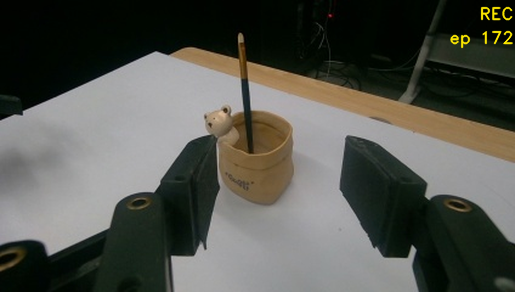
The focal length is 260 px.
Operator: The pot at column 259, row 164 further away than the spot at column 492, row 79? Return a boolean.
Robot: false
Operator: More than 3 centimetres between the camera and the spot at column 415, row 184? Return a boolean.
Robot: true
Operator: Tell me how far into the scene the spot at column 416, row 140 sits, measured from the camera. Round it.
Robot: I'd say 35 centimetres.
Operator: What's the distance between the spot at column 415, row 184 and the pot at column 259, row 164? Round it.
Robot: Somewhere around 18 centimetres.
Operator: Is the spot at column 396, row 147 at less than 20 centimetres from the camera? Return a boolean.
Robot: false
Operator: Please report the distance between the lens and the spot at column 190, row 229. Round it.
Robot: 7 centimetres from the camera.
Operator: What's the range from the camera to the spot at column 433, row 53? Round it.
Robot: The camera is 142 centimetres from the spot at column 433, row 53.
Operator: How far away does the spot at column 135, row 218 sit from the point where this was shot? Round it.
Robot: Somewhere near 6 centimetres.
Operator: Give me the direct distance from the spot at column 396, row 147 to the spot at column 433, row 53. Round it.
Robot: They're about 143 centimetres apart.
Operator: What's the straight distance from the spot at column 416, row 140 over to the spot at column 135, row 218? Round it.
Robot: It comes to 37 centimetres.
